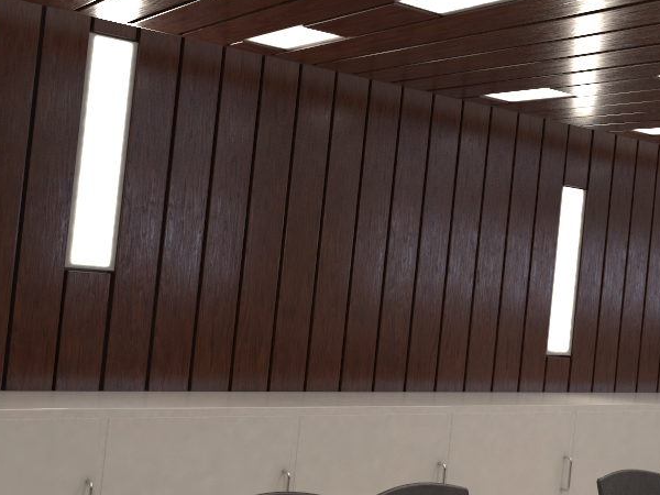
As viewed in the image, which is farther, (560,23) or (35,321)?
(35,321)

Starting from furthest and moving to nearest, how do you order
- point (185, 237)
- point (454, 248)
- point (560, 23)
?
point (454, 248) → point (185, 237) → point (560, 23)

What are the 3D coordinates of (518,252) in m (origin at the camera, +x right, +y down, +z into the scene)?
(1.14, 0.03, 5.87)

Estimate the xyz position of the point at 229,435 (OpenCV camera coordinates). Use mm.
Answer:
(-449, 837, 4378)

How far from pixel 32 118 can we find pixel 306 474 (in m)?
2.05

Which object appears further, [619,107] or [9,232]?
[619,107]

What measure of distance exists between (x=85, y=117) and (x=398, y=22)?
1.65m

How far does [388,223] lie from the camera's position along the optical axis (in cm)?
535

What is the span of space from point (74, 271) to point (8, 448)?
0.87 meters

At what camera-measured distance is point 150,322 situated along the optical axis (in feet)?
15.0

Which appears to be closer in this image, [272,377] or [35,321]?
[35,321]

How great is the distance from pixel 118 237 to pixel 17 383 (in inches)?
30.7

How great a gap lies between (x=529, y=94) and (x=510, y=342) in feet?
5.98

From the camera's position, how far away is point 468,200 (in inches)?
222

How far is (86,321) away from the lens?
14.5ft

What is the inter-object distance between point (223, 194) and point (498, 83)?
1421mm

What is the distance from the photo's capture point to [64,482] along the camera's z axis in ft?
13.0

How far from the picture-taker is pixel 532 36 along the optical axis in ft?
11.3

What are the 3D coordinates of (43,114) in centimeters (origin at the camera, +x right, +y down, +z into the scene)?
(-125, -58, 426)

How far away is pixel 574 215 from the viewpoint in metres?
6.15

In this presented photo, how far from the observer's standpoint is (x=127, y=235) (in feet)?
14.8

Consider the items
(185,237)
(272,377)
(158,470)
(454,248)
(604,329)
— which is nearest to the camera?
(158,470)

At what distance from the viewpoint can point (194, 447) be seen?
429 centimetres
